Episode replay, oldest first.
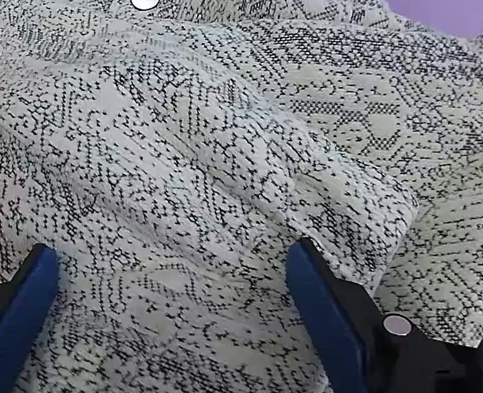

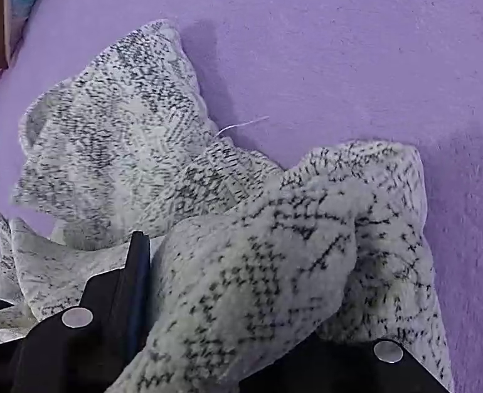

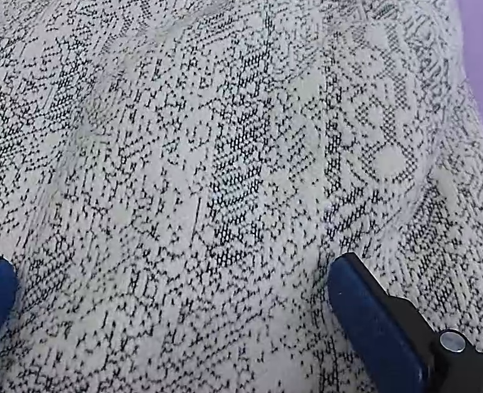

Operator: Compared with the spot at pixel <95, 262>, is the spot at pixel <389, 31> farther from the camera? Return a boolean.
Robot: True
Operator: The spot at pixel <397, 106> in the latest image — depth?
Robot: About 139 mm.
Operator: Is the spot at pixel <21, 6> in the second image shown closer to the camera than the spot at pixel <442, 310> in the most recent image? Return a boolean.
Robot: False
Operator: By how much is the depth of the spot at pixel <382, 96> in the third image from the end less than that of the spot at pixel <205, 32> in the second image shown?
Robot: 60 mm.
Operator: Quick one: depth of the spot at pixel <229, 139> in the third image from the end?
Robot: About 114 mm.
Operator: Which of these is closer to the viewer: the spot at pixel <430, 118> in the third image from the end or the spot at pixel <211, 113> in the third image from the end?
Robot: The spot at pixel <211, 113> in the third image from the end.
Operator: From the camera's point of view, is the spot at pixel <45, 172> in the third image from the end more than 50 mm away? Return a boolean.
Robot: True
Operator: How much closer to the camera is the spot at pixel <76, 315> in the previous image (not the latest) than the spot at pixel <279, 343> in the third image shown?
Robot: 30 mm.
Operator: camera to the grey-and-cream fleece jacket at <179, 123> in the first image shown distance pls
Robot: About 116 mm.
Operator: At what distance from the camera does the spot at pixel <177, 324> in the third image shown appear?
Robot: About 107 mm.
